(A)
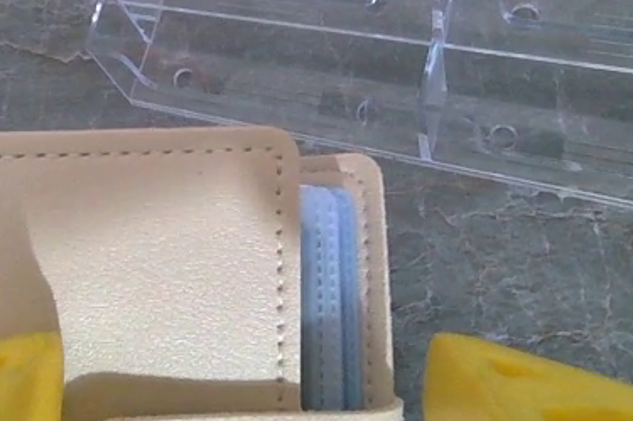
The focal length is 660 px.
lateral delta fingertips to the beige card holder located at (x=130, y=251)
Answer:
left: 1.7 centimeters
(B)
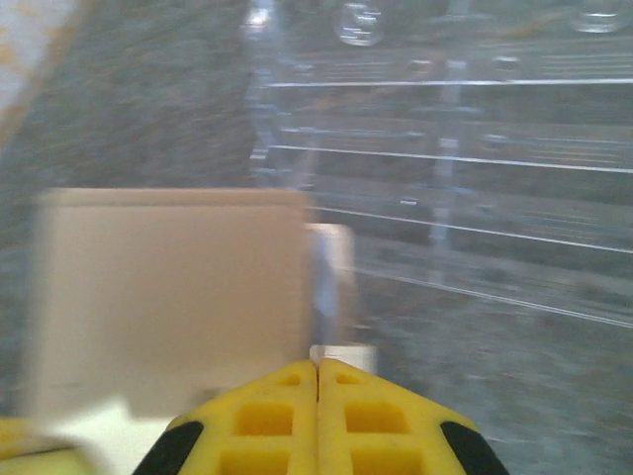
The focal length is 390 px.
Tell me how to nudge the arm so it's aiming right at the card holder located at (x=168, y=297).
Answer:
left: 3.4 centimeters; up: 2.3 centimeters
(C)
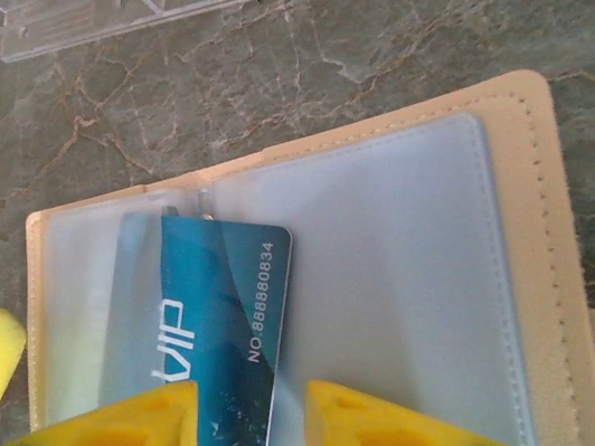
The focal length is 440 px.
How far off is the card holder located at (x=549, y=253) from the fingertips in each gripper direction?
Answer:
right: 5.1 centimeters; up: 3.8 centimeters; back: 0.3 centimeters
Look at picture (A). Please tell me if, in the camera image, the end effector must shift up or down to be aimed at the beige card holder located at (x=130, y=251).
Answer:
up
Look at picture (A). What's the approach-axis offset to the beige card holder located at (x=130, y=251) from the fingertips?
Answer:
approx. 0.7 centimeters
